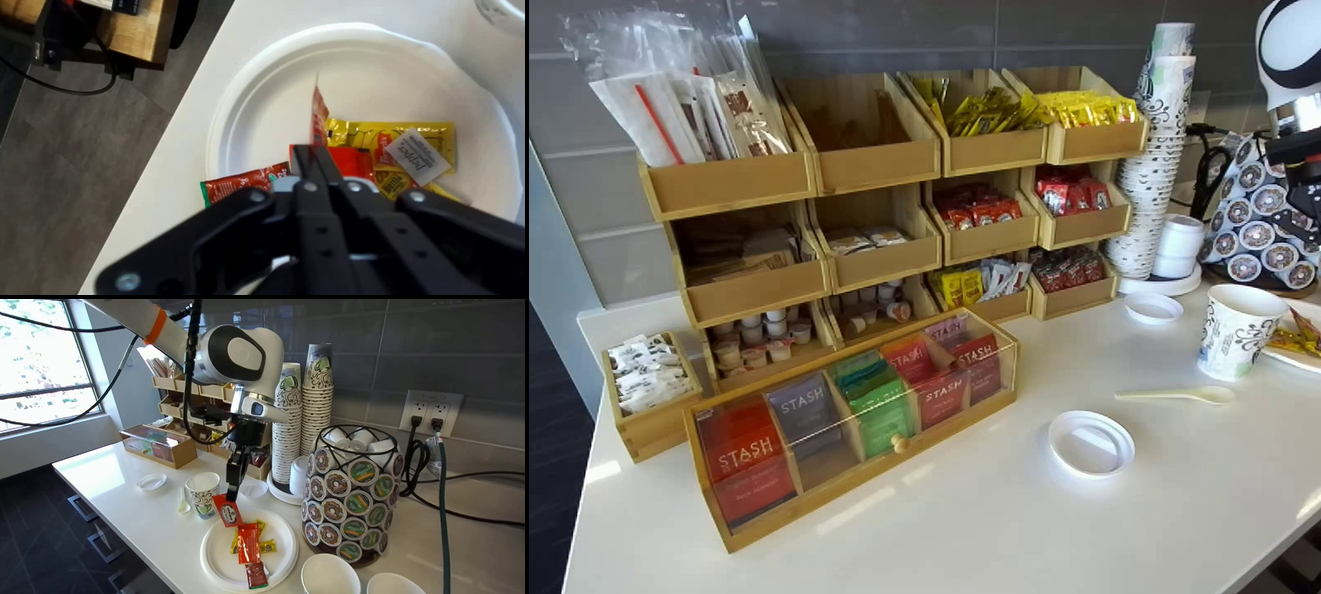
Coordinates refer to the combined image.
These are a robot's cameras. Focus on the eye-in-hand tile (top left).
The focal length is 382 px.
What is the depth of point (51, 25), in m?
0.425
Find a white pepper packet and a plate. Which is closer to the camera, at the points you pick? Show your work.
White pepper packet: at (417, 156), depth ~ 27.2 cm
Plate: at (264, 91), depth ~ 31.0 cm
Depths: 27.2 < 31.0
Answer: white pepper packet
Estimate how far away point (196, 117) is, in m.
0.351
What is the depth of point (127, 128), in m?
1.487
